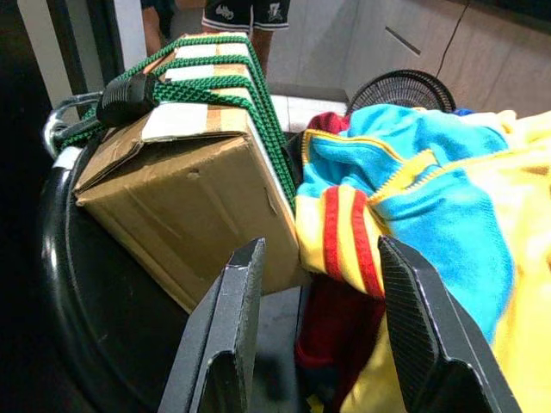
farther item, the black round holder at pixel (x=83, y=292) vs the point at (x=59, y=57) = the point at (x=59, y=57)
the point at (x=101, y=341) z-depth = 19.0 cm
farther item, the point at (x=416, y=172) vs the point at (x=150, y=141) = the point at (x=416, y=172)
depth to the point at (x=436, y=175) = 26.0 cm
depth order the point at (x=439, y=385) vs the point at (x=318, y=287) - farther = the point at (x=318, y=287)
